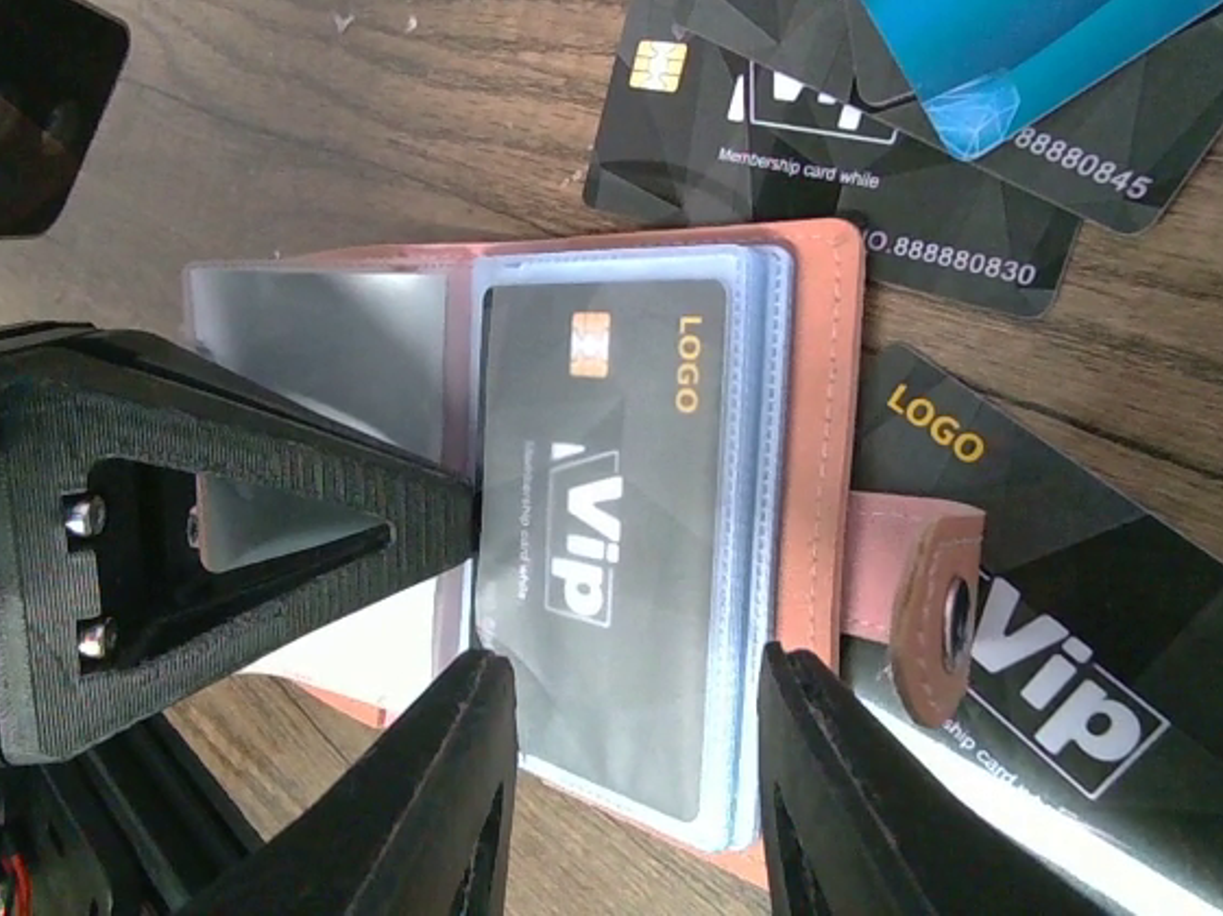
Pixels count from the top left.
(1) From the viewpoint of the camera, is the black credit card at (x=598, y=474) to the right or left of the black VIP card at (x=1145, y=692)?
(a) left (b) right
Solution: a
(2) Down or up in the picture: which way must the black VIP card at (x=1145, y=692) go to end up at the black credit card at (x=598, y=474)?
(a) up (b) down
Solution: a
